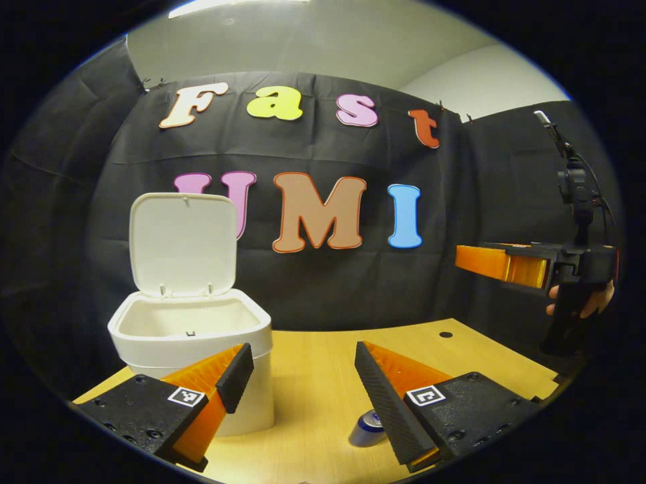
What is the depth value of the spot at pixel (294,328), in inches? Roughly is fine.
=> I'd say 29 in.
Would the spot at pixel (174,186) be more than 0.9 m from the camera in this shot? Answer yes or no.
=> No
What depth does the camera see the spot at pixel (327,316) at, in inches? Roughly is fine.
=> Around 30 in.
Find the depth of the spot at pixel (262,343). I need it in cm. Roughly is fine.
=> Around 21 cm.
